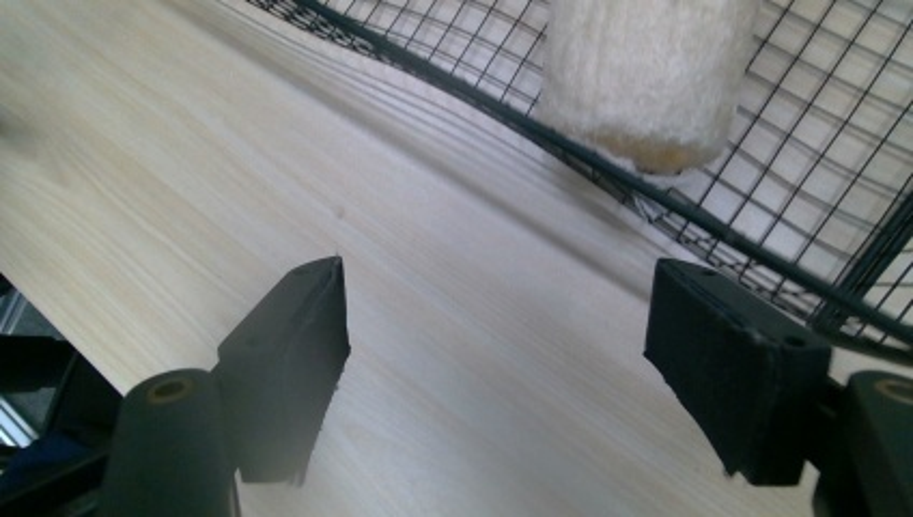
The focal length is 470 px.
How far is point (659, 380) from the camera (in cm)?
18.0
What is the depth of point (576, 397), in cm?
18.8
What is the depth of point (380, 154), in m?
0.22
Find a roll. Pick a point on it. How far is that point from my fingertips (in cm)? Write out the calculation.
Where the fingertips would meet: pixel (492, 285), depth ≈ 11.2 cm
Roll: pixel (647, 74), depth ≈ 13.0 cm
Forward = object depth − fingertip depth = 13.0 − 11.2 = 1.8 cm
Right of the fingertips ≈ 4.5 cm
Down from the fingertips ≈ -5.8 cm
Distance = √(forward² + right² + down²) = √(1.8² + 4.5² + (-5.8)²) = 7.6 cm
